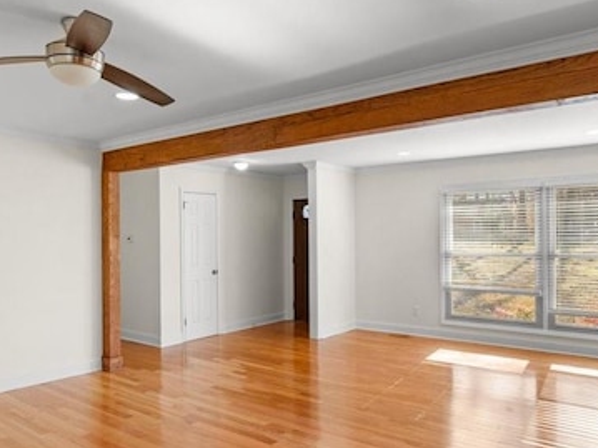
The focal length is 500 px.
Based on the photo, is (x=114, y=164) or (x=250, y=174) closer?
(x=114, y=164)

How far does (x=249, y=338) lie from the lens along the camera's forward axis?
6.72 meters

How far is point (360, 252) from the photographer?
7.51 metres

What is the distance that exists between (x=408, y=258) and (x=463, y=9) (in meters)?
4.97

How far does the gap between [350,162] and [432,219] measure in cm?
136

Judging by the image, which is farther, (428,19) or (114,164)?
(114,164)

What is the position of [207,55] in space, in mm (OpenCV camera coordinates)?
(-527, -951, 2861)

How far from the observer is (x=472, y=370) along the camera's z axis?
16.9 ft

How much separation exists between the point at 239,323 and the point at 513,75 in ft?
17.9

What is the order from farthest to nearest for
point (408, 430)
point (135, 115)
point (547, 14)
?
1. point (135, 115)
2. point (408, 430)
3. point (547, 14)

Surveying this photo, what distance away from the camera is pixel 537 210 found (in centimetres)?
618

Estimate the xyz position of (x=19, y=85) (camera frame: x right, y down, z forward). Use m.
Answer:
(-1.89, -0.93, 3.32)

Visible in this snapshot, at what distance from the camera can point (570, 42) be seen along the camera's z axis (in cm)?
272

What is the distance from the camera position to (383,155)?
633cm

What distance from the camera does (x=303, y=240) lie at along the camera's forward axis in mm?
8064

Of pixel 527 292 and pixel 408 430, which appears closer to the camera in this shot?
pixel 408 430

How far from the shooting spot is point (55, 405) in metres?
4.02

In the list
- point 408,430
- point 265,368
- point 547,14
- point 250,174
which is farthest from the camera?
point 250,174

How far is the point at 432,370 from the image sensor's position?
514 centimetres

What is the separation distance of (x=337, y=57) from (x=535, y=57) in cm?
108

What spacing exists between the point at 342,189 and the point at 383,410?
3.91 meters

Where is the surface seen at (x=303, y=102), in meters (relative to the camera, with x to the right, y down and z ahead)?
(0.03, -0.90, 3.76)

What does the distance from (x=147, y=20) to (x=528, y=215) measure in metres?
5.29
